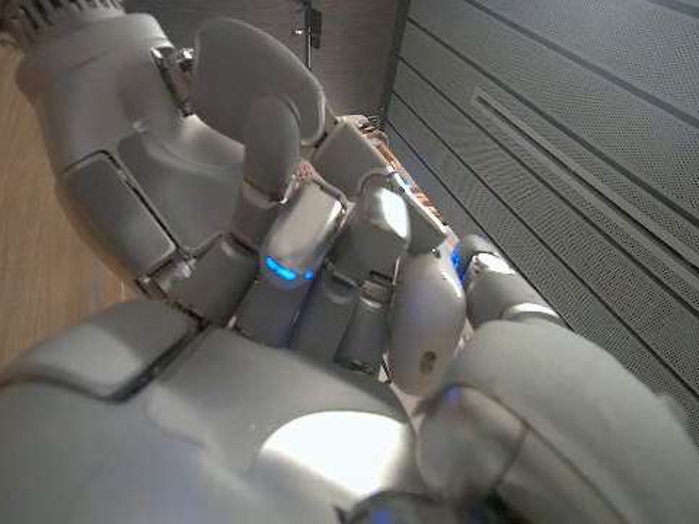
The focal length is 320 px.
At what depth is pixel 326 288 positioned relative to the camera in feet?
0.330

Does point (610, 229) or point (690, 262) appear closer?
point (690, 262)

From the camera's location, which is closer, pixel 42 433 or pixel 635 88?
pixel 42 433

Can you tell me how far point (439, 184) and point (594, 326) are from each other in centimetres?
109.4

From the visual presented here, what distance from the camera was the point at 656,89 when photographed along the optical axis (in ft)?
3.535

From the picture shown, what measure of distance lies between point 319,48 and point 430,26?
646 mm

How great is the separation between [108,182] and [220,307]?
8.0cm

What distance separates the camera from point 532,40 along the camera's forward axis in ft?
4.612

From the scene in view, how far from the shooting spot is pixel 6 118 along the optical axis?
0.964 ft

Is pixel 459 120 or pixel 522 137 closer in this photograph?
pixel 522 137

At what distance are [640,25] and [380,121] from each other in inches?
58.48

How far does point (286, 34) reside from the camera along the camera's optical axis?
180.8cm

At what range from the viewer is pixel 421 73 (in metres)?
2.066

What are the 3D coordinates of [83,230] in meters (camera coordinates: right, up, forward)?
(-0.111, 0.012, 0.129)

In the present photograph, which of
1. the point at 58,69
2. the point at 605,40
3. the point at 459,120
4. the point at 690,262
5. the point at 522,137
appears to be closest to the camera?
the point at 58,69

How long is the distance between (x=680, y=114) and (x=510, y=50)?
2.332 ft

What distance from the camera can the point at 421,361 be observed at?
11.2 cm

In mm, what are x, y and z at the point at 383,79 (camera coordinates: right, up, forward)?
(221, 1131, 2232)

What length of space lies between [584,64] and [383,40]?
3.880 feet

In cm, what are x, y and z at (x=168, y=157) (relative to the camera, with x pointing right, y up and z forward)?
(-7.9, 4.1, 13.7)

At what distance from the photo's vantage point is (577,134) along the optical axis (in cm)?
131.1

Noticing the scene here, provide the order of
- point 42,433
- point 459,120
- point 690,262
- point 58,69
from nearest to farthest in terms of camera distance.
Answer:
1. point 42,433
2. point 58,69
3. point 690,262
4. point 459,120

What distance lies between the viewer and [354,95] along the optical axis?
216.7 centimetres
